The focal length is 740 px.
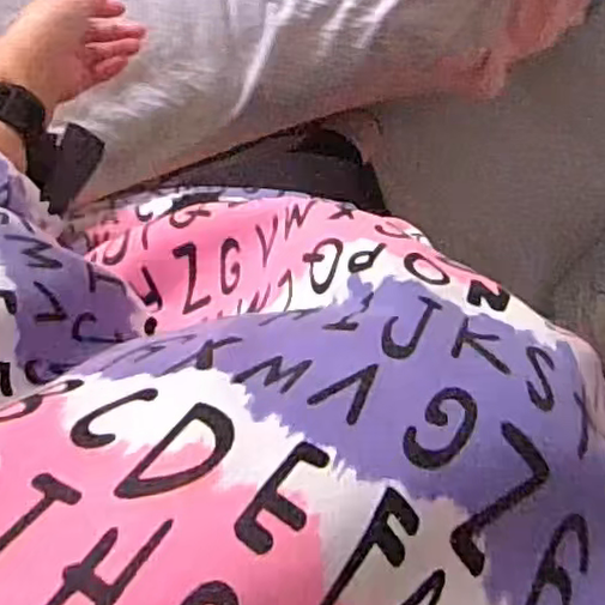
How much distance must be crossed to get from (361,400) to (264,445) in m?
0.030

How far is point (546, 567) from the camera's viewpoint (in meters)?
0.219

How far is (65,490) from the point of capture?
191 mm

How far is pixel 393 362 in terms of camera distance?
224 mm

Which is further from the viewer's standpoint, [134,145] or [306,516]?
[134,145]

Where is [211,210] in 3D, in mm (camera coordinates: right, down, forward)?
(-46, -49, 375)

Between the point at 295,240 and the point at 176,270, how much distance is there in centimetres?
8.5

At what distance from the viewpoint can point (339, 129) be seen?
4.289 feet

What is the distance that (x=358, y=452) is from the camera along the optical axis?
0.200 meters

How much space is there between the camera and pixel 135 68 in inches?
35.58

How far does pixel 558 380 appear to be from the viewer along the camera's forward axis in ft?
0.777

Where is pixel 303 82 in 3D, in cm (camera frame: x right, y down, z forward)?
(0.1, -28.9, 92.7)

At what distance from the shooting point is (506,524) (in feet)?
0.696

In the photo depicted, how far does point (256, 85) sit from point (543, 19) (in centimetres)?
39.9

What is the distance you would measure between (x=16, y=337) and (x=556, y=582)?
0.613 feet

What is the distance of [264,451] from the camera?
198 millimetres

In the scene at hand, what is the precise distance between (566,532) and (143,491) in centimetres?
12.0

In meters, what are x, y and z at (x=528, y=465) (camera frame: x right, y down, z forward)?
(0.063, 0.043, 0.215)

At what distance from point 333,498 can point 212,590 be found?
3.5cm
